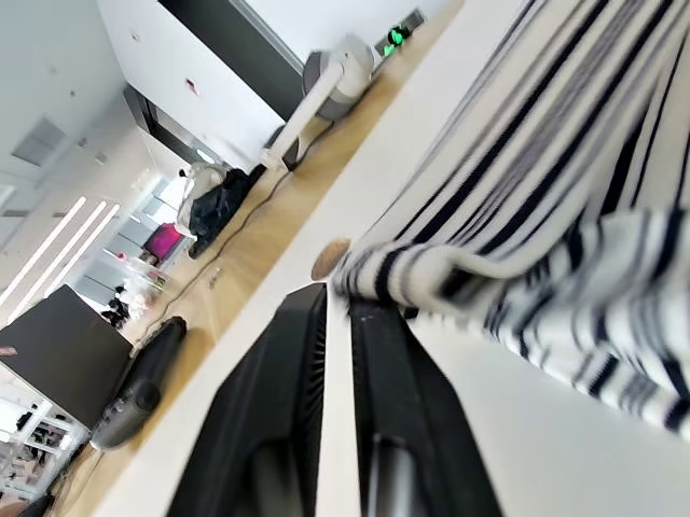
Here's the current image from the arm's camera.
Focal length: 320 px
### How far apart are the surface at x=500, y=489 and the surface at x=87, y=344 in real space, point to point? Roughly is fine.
approx 88 cm

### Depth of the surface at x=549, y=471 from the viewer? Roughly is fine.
It's roughly 10 cm from the lens.

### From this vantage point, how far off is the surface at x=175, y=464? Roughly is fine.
Depth: 29 cm.

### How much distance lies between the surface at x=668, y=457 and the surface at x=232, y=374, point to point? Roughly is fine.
They're about 11 cm apart.

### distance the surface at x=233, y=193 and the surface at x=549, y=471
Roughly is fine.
About 114 cm.

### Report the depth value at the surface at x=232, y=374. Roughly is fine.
About 6 cm from the camera.

